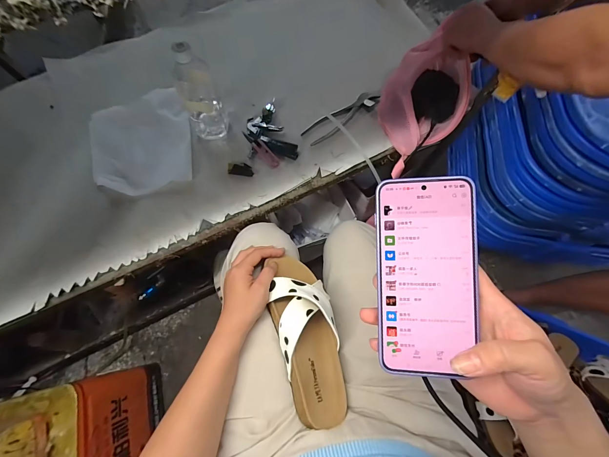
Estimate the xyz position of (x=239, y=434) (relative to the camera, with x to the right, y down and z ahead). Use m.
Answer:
(-0.080, 0.255, 0.349)

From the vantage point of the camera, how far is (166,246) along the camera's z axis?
1.678ft

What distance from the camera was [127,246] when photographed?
516 millimetres

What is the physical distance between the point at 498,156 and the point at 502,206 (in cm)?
12.3

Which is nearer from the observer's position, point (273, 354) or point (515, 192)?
point (273, 354)

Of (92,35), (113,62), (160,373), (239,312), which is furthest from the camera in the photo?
(92,35)

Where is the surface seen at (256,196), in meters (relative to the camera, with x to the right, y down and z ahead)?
(-0.092, -0.062, 0.540)

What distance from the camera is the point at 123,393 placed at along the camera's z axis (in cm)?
68.5

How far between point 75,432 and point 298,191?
625 millimetres

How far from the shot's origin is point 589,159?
484 millimetres

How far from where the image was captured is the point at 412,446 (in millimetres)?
325

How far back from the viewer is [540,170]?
0.571 metres

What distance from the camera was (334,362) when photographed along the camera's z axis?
0.409m

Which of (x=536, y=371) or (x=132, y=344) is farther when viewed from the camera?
(x=132, y=344)

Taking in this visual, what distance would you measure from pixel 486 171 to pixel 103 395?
3.441ft

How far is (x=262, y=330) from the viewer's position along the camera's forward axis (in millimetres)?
403

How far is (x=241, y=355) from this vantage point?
1.270ft

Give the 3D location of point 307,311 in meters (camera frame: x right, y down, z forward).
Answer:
(0.004, 0.110, 0.375)

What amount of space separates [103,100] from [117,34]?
854 mm

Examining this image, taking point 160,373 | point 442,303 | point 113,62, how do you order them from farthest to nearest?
point 160,373 > point 113,62 > point 442,303

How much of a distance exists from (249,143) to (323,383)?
0.452 metres

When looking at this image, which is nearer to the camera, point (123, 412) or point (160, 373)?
point (123, 412)

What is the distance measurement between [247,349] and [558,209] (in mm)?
685
